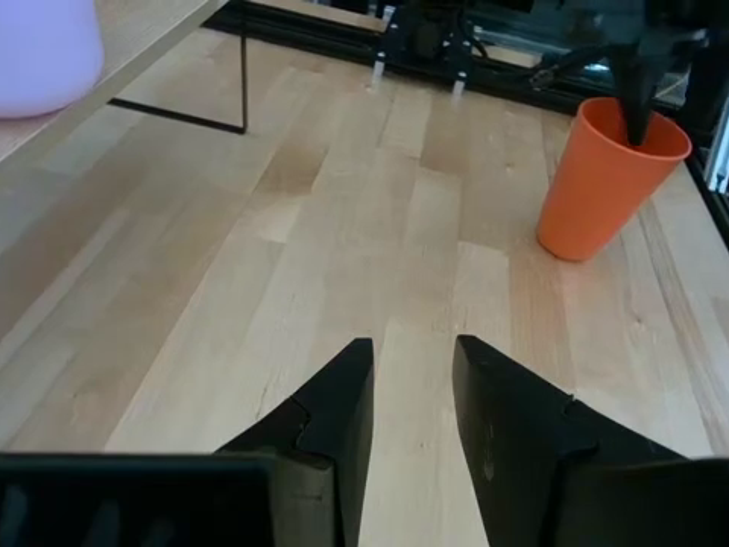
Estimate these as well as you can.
Input: From where this photo was taken, how far away is pixel column 413, row 417?
1) 31.8 centimeters 2) 67.2 centimeters
Output: 1
Input: Which has the lower depth value, pixel column 378, row 345 or pixel column 585, row 275?
1) pixel column 378, row 345 2) pixel column 585, row 275
Output: 1
Input: What is the true 3D distance from pixel column 378, row 433 to pixel column 497, row 215?
1) 26.4 centimeters 2) 50.8 centimeters
Output: 1
Input: Does pixel column 122, row 201 appear closer to the camera than pixel column 40, row 406 in this picture?
1) Yes 2) No
Output: 2
Input: Which lies at the greater depth: pixel column 378, row 433 or pixel column 497, row 215?
1) pixel column 497, row 215 2) pixel column 378, row 433
Output: 1
Input: How far apart, point to point, are pixel column 122, row 201 and pixel column 585, row 275?
1) 40.6 centimeters 2) 136.1 centimeters 3) 74.4 centimeters 4) 22.2 centimeters
Output: 1
